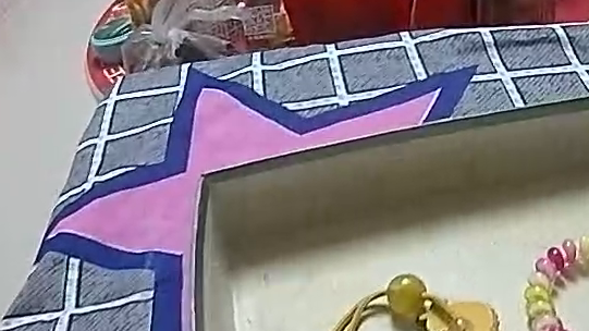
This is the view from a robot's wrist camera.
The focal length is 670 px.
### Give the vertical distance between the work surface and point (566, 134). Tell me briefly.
Its height is 2.1 cm.

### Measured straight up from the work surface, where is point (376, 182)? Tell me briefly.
It's 1.7 cm up.

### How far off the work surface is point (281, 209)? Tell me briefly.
It's 1.5 cm up.

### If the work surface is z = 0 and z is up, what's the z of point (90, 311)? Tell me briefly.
It's 0.0 cm up.

